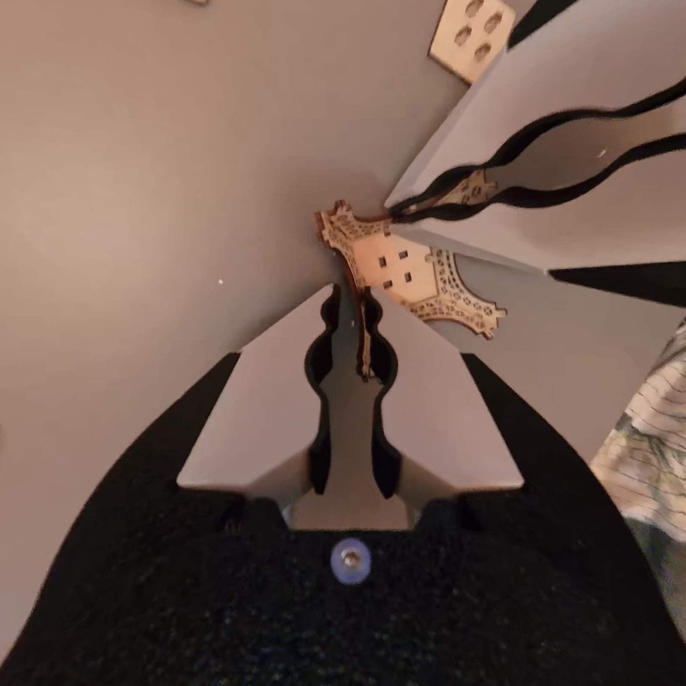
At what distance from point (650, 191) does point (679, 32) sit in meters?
0.03

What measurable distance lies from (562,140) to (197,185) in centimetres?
17.7

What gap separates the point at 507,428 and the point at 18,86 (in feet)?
0.55

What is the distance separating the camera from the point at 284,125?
0.13 meters

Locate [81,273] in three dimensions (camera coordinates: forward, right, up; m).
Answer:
(0.123, -0.092, 0.025)

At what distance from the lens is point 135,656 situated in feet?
0.14

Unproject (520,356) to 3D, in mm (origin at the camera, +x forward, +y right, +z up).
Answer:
(202, 107, -7)

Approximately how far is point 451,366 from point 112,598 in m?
0.08

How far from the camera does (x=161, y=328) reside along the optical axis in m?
0.14

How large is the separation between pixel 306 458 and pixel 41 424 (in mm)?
123

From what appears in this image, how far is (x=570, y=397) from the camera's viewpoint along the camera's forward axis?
22.8 cm

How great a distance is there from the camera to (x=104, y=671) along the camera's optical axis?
43 mm

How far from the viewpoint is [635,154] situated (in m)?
0.07

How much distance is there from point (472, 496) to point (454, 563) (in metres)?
0.01

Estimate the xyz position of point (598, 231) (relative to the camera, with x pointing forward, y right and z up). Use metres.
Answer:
(0.085, 0.066, 0.029)

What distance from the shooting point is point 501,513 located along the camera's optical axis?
60mm

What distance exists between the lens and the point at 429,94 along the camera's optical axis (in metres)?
0.14

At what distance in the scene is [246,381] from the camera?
8.9cm
